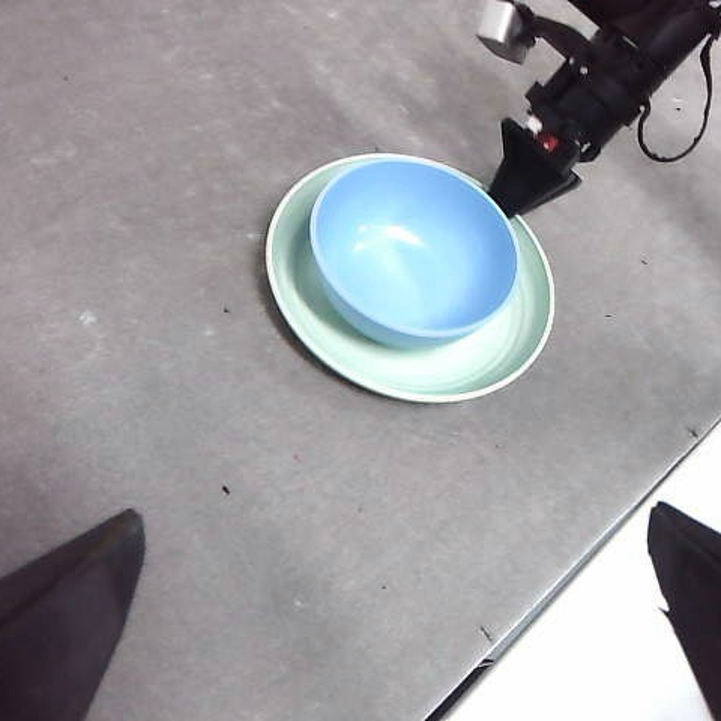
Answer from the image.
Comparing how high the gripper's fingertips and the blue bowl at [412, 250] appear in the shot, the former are lower.
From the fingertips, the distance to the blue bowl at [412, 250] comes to 392 mm.
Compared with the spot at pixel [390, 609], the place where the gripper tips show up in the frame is higher.
